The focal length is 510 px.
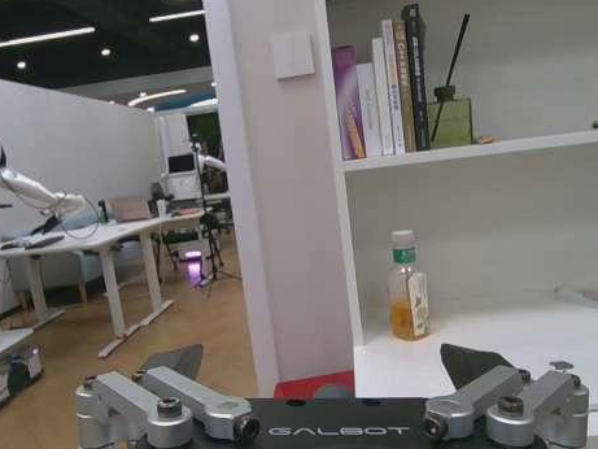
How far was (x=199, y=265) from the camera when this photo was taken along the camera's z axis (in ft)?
18.289

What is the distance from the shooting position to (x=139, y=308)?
13.872ft

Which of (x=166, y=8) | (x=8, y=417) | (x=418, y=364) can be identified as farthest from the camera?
(x=166, y=8)

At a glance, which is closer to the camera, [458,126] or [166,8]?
[458,126]

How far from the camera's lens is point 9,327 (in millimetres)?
4045

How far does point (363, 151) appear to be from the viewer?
3.148ft

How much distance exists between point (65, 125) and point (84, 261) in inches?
73.23

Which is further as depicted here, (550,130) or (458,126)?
(550,130)

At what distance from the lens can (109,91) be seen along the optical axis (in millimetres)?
6240

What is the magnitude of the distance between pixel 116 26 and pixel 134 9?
0.302m

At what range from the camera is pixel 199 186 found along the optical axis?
185.26 inches

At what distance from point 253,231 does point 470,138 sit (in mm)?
512

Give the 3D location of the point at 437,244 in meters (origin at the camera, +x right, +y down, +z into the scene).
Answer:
(0.312, 0.046, 1.152)

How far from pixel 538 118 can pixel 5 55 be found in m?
7.177

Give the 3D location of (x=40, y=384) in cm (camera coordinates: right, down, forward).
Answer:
(-149.1, 92.6, 290.1)

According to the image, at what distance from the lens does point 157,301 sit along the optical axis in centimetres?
401.0

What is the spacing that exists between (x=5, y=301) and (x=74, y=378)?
196.3 centimetres

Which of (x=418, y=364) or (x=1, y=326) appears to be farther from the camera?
(x=1, y=326)

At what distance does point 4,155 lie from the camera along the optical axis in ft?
10.163

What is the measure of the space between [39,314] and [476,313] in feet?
13.004

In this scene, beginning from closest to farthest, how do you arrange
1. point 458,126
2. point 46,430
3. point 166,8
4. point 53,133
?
point 458,126 → point 46,430 → point 53,133 → point 166,8

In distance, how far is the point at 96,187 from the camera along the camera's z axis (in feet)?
19.765

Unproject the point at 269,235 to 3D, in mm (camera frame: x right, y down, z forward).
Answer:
(-70, 26, 1195)
